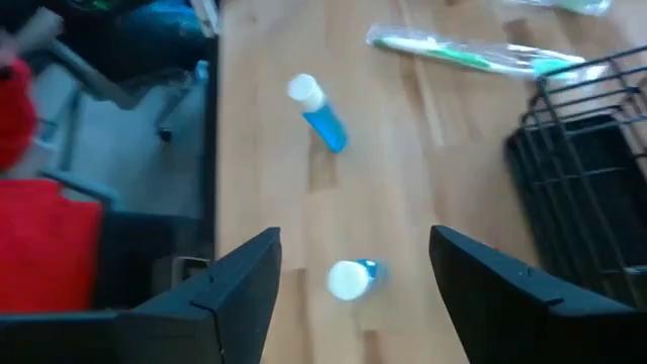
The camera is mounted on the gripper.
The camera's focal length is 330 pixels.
**Question:** How far should the end effector advance along its axis to be level with the small blue bottle at (306, 94)?
**Answer:** 0.157 metres

**Question:** What left-right shift would put the TCP in line with the small blue bottle at (306, 94)?
**Answer:** 0.028 metres left

**Question:** Vertically, in the gripper's view, how far is the small blue bottle at (306, 94) from the jaws' center line?
**Answer:** 0.030 metres up

